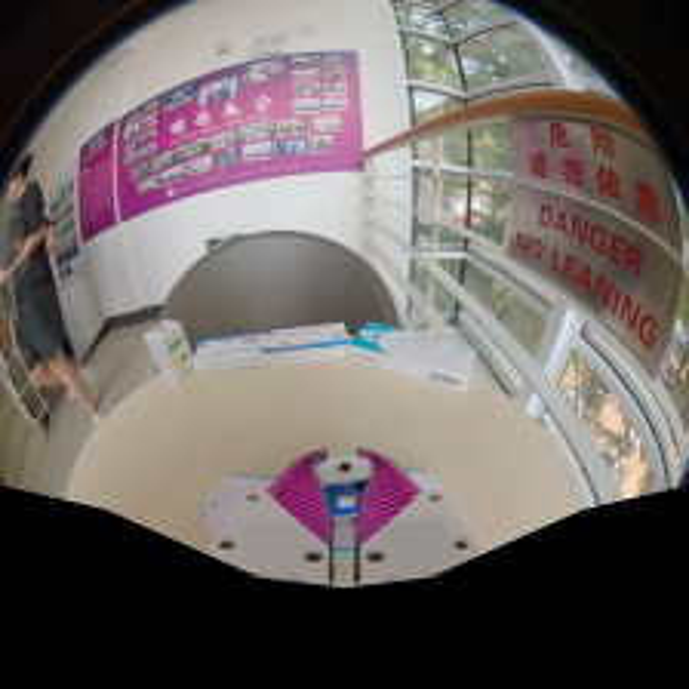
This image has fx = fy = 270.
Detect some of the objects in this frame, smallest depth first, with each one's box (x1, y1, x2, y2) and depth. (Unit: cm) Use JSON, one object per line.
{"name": "teal and white box", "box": [351, 323, 474, 391], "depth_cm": 34.3}
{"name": "teal and white box", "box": [191, 332, 268, 372], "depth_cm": 35.4}
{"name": "teal and white box", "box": [265, 323, 348, 366], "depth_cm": 36.6}
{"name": "gray chair", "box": [160, 231, 400, 348], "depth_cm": 92.8}

